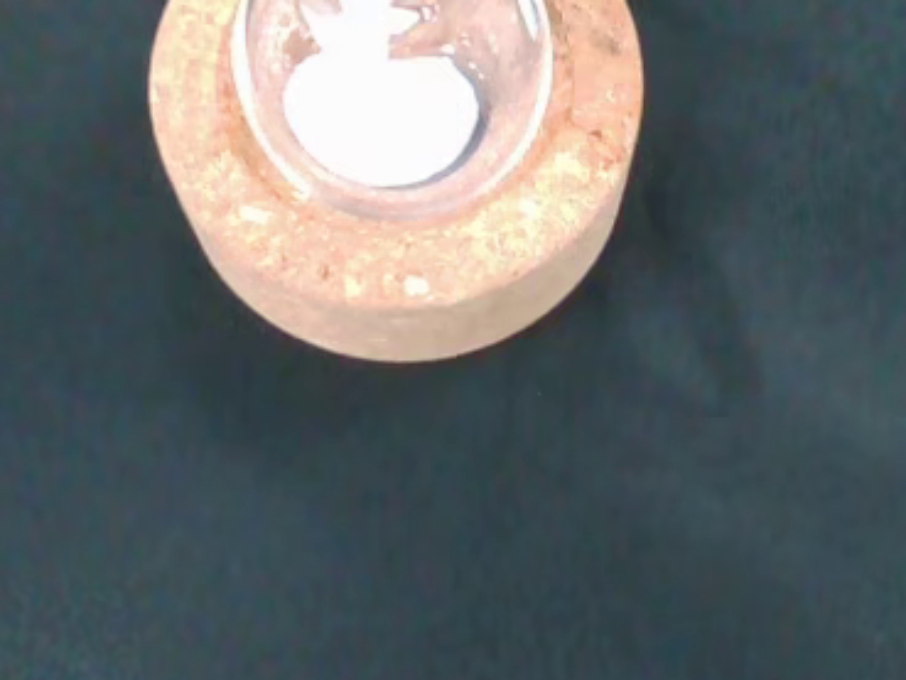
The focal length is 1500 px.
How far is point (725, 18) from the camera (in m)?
0.276
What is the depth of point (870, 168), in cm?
26.7
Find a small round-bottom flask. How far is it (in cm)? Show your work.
Pixel: (394, 60)
Edges: (244, 3), (543, 3)
Apparent size = 543 - 244 = 299 px
Actual size ≈ 4.7 cm
Depth = focal length × actual size / apparent size = 1500 × 4.7 / 299 = 23.6 cm
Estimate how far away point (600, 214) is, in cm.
23.8
